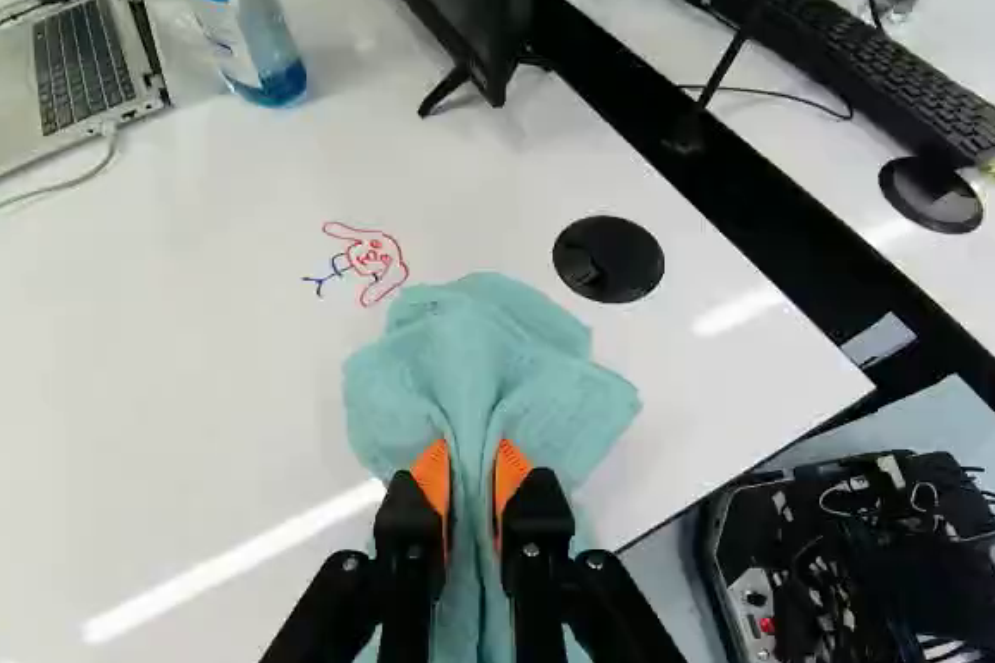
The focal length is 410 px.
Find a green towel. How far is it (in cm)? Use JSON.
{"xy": [475, 372], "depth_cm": 17.8}
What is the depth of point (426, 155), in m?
0.389
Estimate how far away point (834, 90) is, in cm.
38.8
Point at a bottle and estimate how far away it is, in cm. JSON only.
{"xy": [257, 35], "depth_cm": 36.9}
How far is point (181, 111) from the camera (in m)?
0.430
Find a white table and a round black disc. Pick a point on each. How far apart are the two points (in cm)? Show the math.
White table: pixel (157, 386), depth ≈ 30.1 cm
Round black disc: pixel (608, 262), depth ≈ 33.0 cm
Difference in the image plane ≈ 35.6 cm
Depth difference = 33.0 - 30.1 = 2.9 cm
Total distance = √(difference in the image plane² + depth difference²) = √(35.6² + 2.9²) = 35.7 cm
